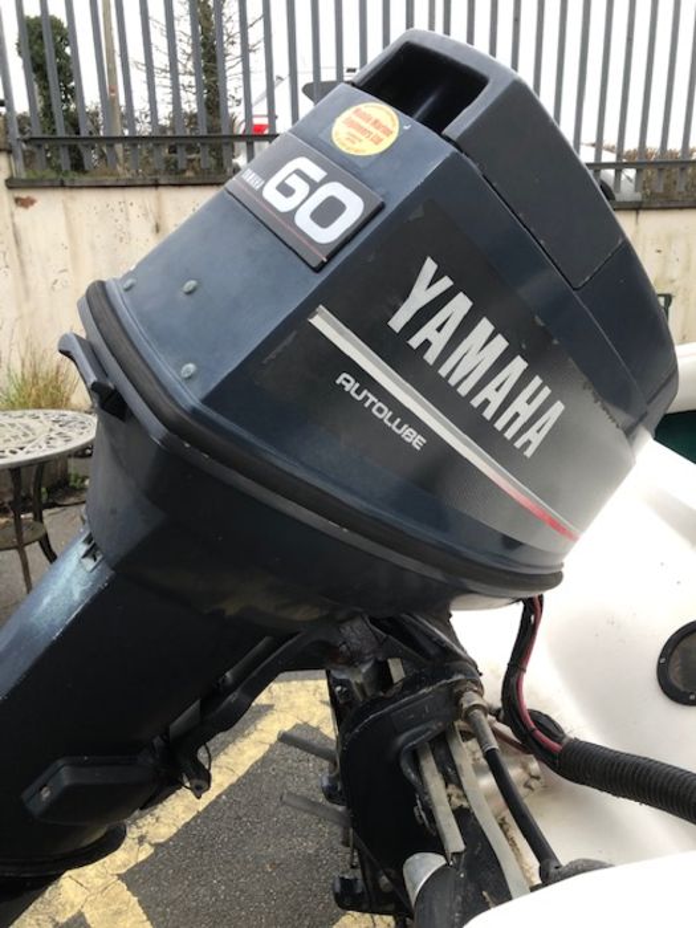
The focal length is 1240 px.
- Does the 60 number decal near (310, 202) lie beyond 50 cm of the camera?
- Yes.
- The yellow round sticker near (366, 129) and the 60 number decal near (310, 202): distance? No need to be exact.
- 9 cm.
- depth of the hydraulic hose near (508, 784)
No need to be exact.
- 123 cm.
